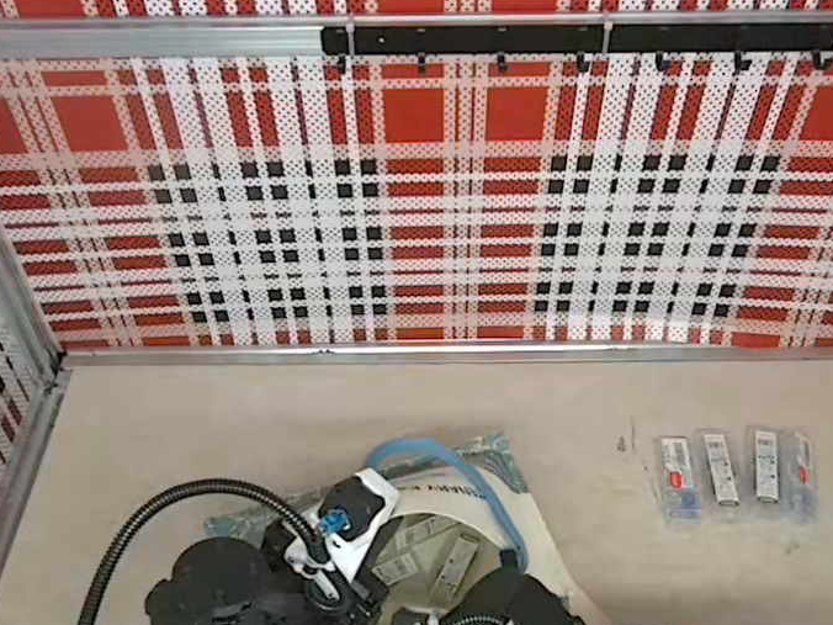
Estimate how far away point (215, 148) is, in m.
1.039
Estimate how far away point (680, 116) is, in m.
1.019
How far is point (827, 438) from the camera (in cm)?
111.5
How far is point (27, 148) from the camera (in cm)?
103.3
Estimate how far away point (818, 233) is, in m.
1.139
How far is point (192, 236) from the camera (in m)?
1.141
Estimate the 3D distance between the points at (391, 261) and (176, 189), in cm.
28.0
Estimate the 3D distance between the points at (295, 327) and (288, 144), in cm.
30.1
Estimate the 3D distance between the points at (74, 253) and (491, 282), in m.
0.541
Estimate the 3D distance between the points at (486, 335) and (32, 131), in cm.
61.8
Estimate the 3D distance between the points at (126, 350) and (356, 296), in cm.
34.3
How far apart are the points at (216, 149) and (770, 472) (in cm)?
75.6
